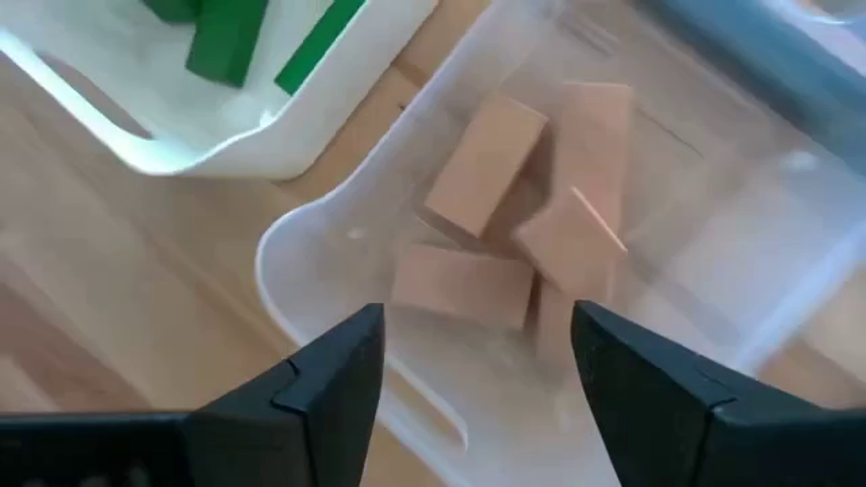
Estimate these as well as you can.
> Should a rope on the tan wooden block at (x=573, y=245) be pulled leftwards to centre it in the frame?
yes
> With pixel columns counted from the left edge, is the white bin at (x=103, y=73)'s column minus the centre column negative or positive?
negative
